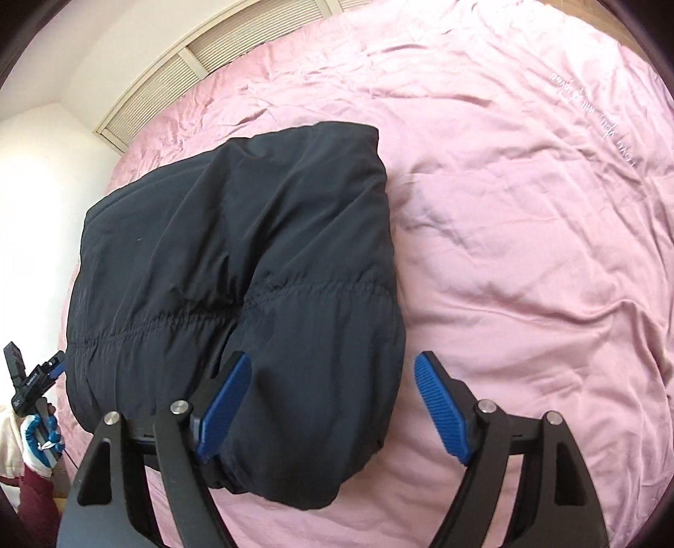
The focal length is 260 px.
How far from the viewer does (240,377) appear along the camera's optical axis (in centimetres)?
10.2

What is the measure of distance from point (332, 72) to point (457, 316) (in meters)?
0.49

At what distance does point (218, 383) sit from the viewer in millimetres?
87

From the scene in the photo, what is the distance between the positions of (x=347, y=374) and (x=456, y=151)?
0.23 m

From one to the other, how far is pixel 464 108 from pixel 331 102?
7.44 inches

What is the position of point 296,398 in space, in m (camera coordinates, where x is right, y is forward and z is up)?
(-0.018, 0.117, -0.055)

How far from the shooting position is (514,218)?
6.89 inches

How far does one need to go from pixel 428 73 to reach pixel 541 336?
0.39 m

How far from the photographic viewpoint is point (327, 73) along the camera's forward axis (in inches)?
15.11

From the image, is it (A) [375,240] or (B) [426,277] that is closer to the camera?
(A) [375,240]

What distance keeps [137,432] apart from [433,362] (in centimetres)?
11.4

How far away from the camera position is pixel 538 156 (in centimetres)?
17.7

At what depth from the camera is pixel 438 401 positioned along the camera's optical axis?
0.273ft

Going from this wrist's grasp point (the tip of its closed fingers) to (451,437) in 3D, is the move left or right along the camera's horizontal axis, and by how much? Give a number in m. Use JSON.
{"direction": "right", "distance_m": 0.036}

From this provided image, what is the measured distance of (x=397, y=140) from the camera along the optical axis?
0.25 m

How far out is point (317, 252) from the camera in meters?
0.14

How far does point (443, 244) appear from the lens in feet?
0.63

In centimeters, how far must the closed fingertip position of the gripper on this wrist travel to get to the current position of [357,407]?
2.8

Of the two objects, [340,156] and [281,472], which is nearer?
[281,472]

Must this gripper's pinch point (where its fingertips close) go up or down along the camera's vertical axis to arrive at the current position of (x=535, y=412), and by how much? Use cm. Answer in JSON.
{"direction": "down", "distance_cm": 5.1}

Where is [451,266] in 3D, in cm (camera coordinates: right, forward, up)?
(8.9, 18.6, 1.4)

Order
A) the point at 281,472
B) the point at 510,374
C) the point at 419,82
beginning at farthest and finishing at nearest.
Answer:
the point at 419,82 > the point at 510,374 > the point at 281,472

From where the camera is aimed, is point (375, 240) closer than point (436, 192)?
Yes

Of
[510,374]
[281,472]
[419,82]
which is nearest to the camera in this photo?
[281,472]

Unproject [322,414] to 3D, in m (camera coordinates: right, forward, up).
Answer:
(-0.006, 0.114, -0.062)

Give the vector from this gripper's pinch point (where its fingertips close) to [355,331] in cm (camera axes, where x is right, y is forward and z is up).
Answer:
(0.9, 0.1, 1.3)

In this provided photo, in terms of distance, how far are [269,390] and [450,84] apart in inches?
15.91
